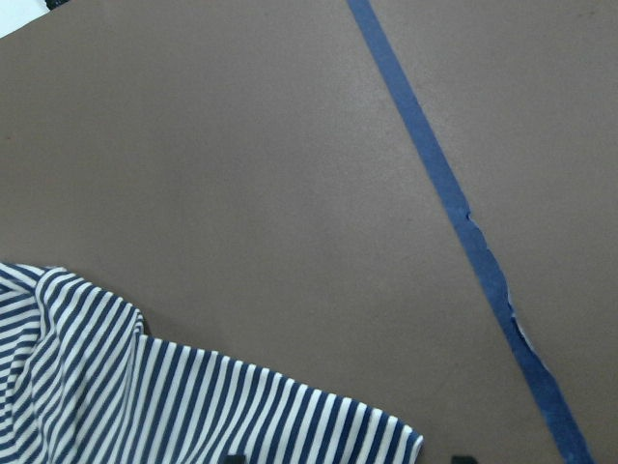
the spot at (70, 217)/the spot at (537, 153) closer to camera ... the spot at (537, 153)
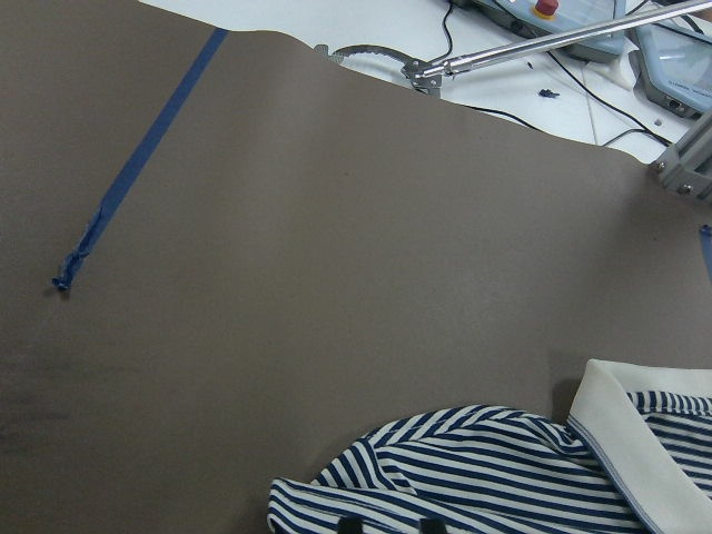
the spot at (632, 484)/the spot at (313, 219) closer to camera ... the spot at (632, 484)
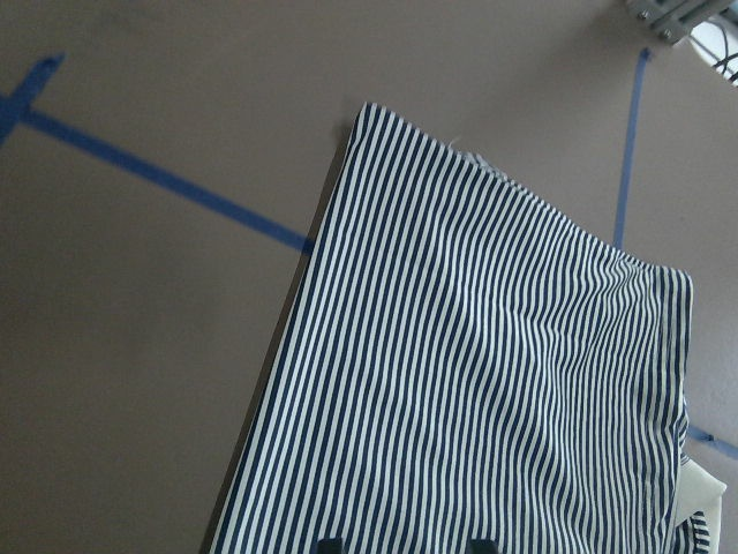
the spot at (356, 148)/the spot at (676, 359) closer to camera ... the spot at (356, 148)
